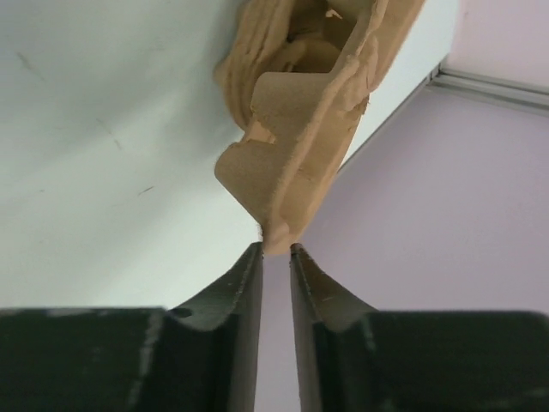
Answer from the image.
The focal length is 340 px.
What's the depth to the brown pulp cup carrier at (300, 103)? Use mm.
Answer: 152
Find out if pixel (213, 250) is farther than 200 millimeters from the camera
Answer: yes
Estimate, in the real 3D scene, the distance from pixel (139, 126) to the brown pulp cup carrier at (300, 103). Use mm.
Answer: 123
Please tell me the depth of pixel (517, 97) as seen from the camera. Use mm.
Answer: 547
